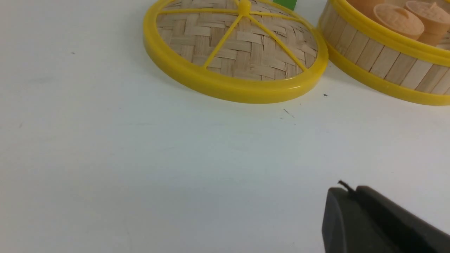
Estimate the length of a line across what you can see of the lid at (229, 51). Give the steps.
Actual size ≈ 21.0 cm
Edges: (147, 51), (327, 51)
Apparent size = 327 - 147 = 180 px
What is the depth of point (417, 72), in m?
0.35
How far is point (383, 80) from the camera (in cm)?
36.8
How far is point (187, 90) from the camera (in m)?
0.31
